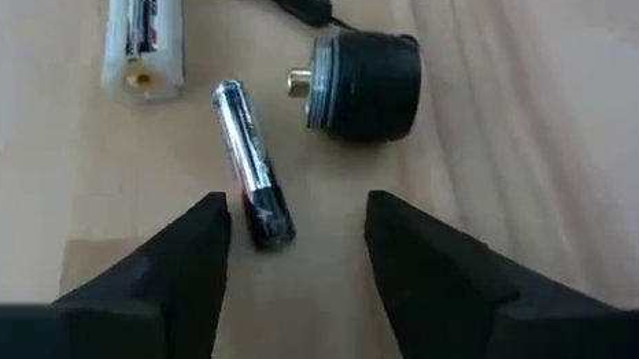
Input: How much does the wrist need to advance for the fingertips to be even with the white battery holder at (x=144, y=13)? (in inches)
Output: 0.9 in
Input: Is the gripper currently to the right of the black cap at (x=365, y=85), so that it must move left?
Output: no
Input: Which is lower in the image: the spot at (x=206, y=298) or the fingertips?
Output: the spot at (x=206, y=298)
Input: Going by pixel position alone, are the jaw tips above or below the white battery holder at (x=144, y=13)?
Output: below
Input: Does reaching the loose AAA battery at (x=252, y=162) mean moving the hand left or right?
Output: left
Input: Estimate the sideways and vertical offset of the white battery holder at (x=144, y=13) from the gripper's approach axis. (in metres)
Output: left 0.040 m, up 0.046 m
